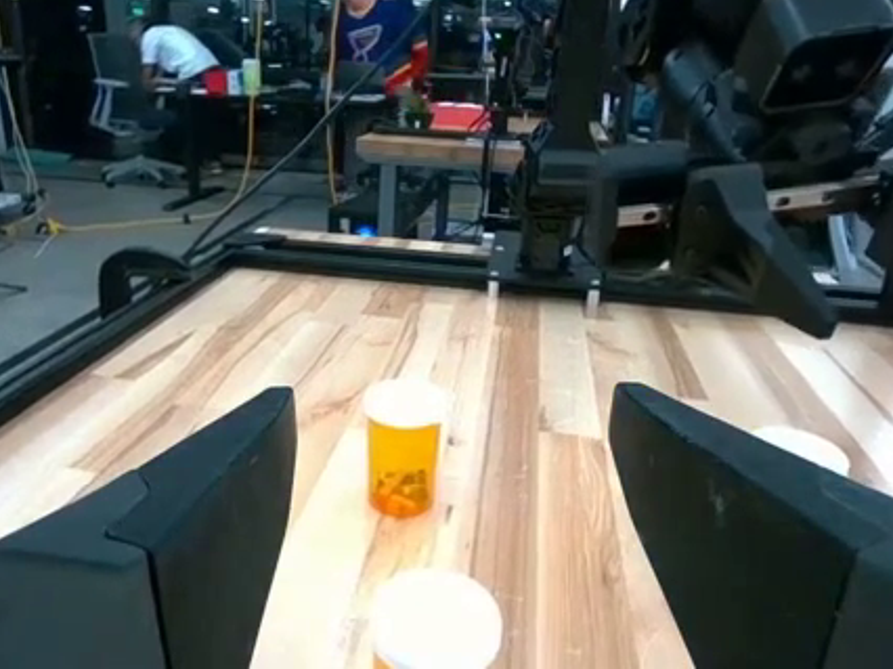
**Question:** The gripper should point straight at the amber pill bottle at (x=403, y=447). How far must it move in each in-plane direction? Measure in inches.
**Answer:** left by 0.3, down by 5.7

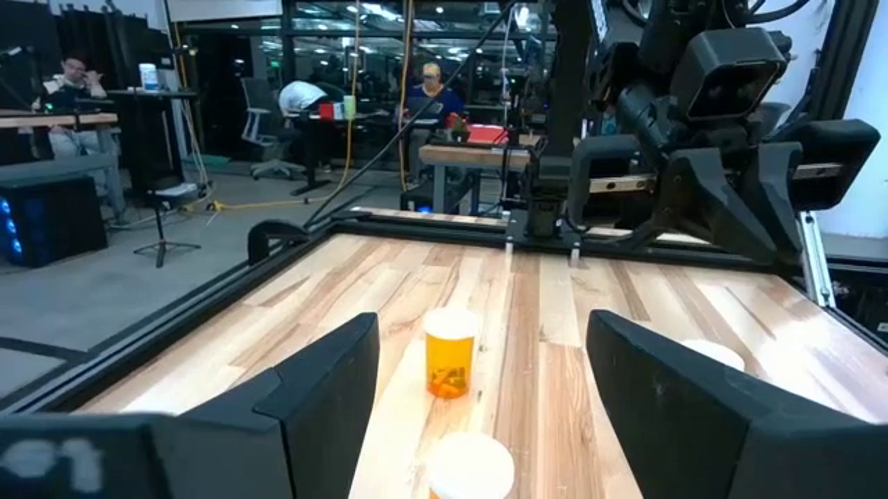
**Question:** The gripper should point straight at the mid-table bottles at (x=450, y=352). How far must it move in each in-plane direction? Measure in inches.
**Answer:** left by 0.3, down by 5.7

